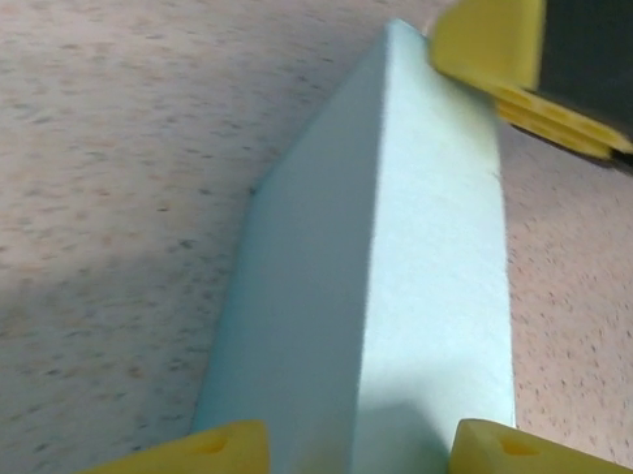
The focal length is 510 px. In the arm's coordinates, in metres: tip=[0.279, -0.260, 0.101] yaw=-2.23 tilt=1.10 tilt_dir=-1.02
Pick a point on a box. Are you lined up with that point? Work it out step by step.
Box: at (380, 276)
Where the gripper would land if lowered straight down: (361, 448)
Gap right in the picture ≈ 0.000 m
Gap up in the picture ≈ 0.033 m
Picture right, in the arm's axes = (cos(yaw), sin(yaw)) = (cos(-2.23), sin(-2.23)) = (-0.612, -0.790)
Picture up, in the arm's axes = (-sin(yaw), cos(yaw)) = (0.790, -0.612)
Move = gap right · picture right + gap up · picture up = 0.000 · (-0.612, -0.790) + 0.033 · (0.790, -0.612) = (0.026, -0.020) m
Goal = tip + move = (0.279, -0.260) + (0.026, -0.020) = (0.305, -0.280) m
Distance to move = √(0.026² + (-0.020)²) = 0.033 m
Lined up (within 0.02 m)? 0.033 ≥ 0.02, so no
